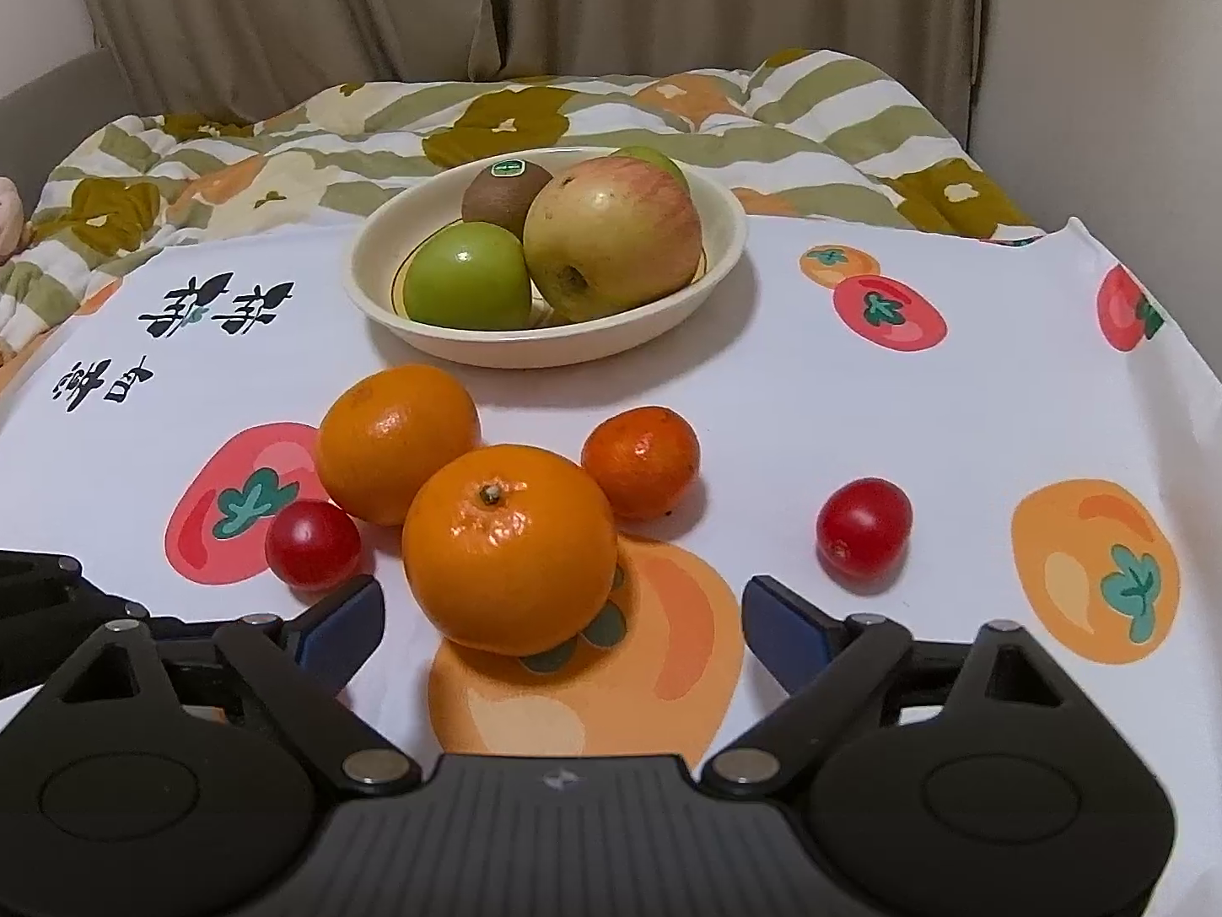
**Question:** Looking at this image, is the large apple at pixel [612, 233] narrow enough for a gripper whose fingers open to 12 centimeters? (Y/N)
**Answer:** Y

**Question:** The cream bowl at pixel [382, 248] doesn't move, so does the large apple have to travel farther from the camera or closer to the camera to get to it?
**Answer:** farther

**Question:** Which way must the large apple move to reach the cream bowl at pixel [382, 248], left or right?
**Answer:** left

